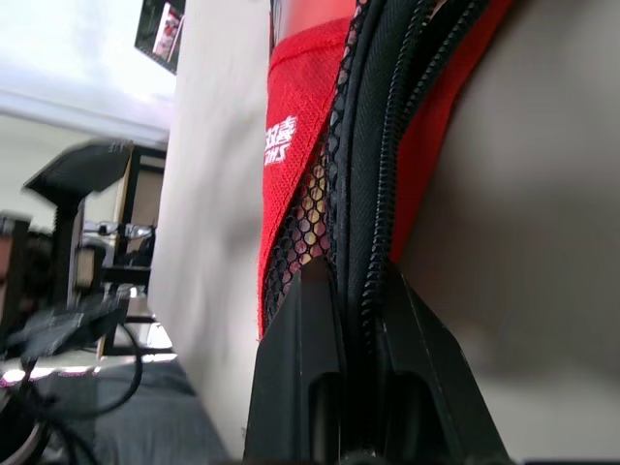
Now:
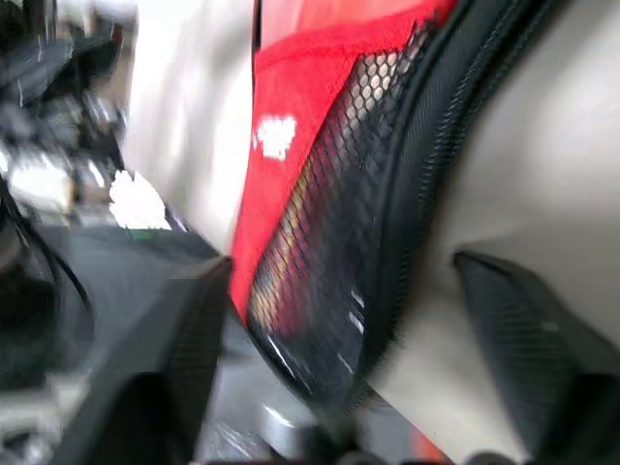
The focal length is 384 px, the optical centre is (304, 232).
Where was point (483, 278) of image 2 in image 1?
on the gripper
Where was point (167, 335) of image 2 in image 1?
on the gripper
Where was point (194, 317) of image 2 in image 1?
on the gripper
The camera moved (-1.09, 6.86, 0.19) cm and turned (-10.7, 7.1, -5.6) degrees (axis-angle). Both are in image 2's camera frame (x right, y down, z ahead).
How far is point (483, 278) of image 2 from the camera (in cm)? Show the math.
In image 1: it moves with the camera, so can't triangulate
Depth by eye ≈ 8.4 cm
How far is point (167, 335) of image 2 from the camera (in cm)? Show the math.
In image 1: it moves with the camera, so can't triangulate
Depth by eye ≈ 6.5 cm
